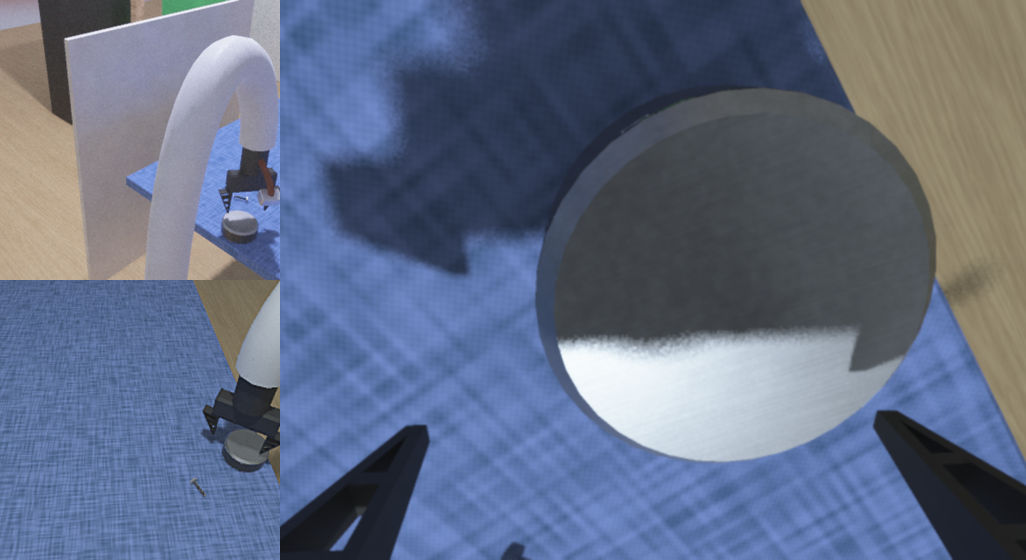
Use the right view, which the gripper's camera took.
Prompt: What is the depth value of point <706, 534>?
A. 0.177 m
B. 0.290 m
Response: A

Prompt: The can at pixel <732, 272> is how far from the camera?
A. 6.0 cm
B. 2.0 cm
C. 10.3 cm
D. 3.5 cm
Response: C

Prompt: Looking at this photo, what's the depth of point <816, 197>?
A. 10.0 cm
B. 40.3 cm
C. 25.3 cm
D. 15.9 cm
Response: A

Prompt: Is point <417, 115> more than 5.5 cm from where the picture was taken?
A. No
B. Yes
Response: B

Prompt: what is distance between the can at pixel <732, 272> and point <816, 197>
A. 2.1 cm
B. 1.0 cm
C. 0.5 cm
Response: A

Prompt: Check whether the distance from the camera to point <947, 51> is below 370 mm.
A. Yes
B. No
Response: B

